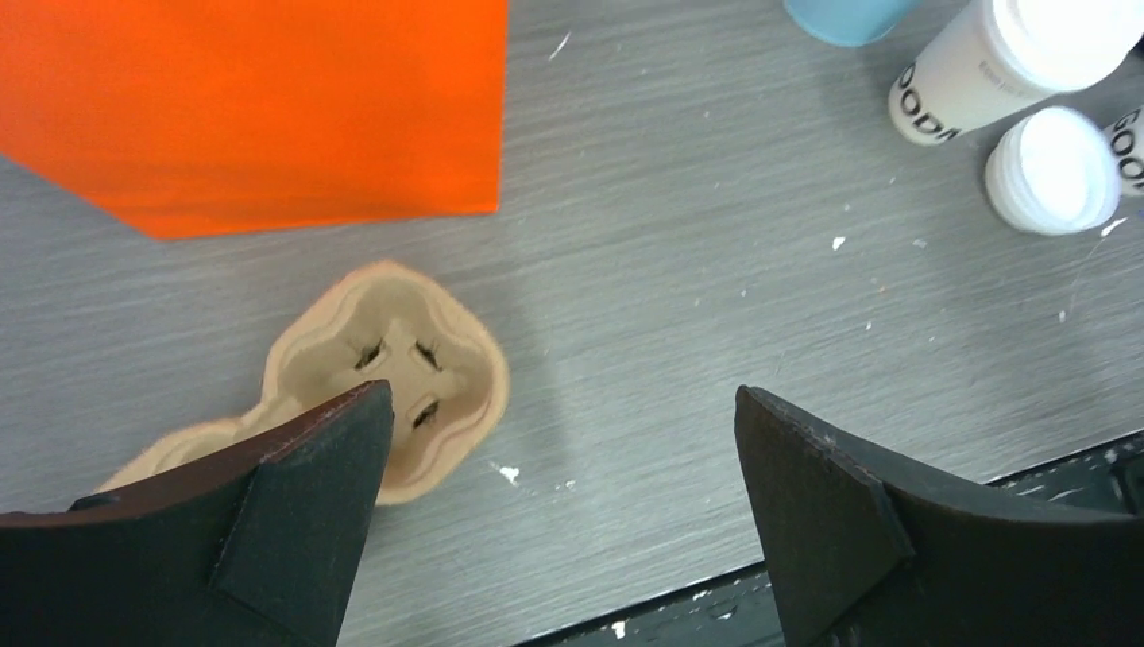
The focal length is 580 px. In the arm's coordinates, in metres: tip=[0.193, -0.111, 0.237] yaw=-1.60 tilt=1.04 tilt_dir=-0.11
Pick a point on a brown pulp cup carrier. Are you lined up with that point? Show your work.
Brown pulp cup carrier: at (387, 329)
Spot straight below the gripper: (516, 413)
Error right in the picture: about -0.074 m
Error up in the picture: about 0.045 m
Picture right, in the arm's axes = (cos(yaw), sin(yaw)) = (cos(-1.60), sin(-1.60)) = (-0.029, -1.000)
Picture up, in the arm's axes = (-sin(yaw), cos(yaw)) = (1.000, -0.029)
Move = error right * picture right + error up * picture up = -0.074 * (-0.029, -1.000) + 0.045 * (1.000, -0.029) = (0.047, 0.073) m
New position = tip + move = (0.193, -0.111) + (0.047, 0.073) = (0.240, -0.038) m
Length of the move = sqrt(0.047^2 + 0.073^2) = 0.087 m
Lined up (within 0.02 m)? 0.087 >= 0.02, so no
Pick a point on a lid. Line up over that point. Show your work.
Lid: at (1070, 39)
Spot straight below the gripper: (516, 413)
Error right in the picture: about 0.293 m
Error up in the picture: about 0.204 m
Picture right, in the arm's axes = (cos(yaw), sin(yaw)) = (cos(-1.60), sin(-1.60)) = (-0.029, -1.000)
Picture up, in the arm's axes = (-sin(yaw), cos(yaw)) = (1.000, -0.029)
Move = error right * picture right + error up * picture up = 0.293 * (-0.029, -1.000) + 0.204 * (1.000, -0.029) = (0.196, -0.299) m
New position = tip + move = (0.193, -0.111) + (0.196, -0.299) = (0.389, -0.410) m
Length of the move = sqrt(0.196^2 + (-0.299)^2) = 0.358 m
Lined up already (within 0.02 m)? 0.358 >= 0.02, so no
